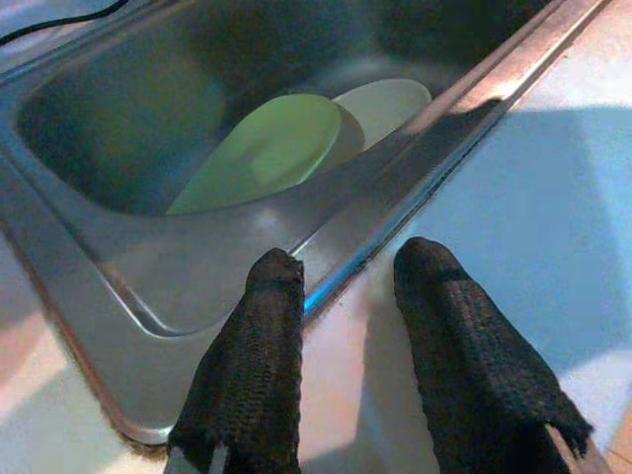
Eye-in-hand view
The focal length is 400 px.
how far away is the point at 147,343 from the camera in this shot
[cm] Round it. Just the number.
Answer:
11
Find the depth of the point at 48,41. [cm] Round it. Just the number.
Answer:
39
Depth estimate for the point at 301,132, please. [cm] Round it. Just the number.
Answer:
38
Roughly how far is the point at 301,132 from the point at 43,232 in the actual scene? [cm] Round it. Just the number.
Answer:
25
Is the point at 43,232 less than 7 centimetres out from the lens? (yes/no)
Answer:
no
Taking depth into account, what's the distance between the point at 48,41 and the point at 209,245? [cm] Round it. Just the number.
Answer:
39
